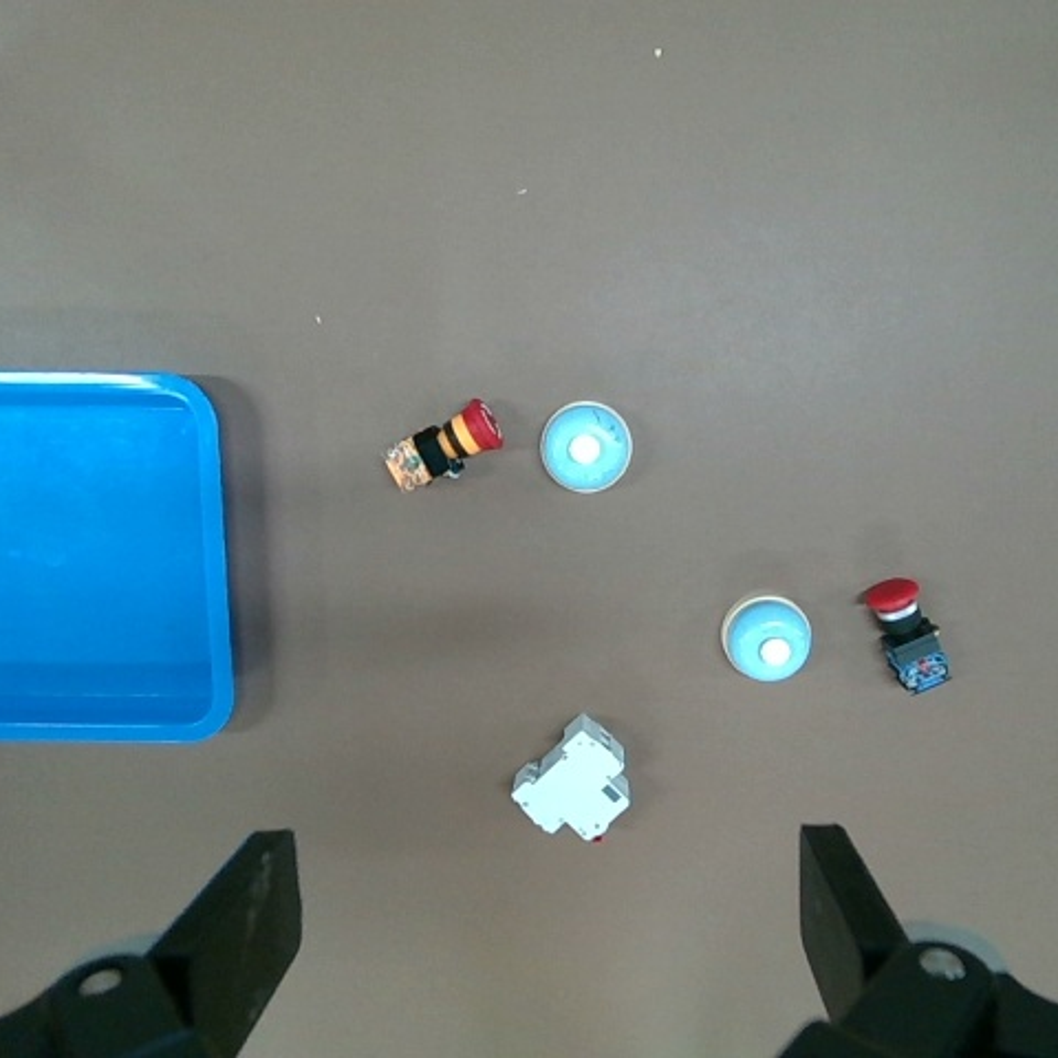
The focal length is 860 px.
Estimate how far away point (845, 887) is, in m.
0.125
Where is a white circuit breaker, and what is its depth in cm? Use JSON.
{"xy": [571, 787], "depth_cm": 61.4}
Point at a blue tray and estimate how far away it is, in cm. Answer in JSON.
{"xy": [58, 497], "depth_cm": 61.2}
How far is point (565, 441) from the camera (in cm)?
57.3
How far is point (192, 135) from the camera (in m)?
0.571
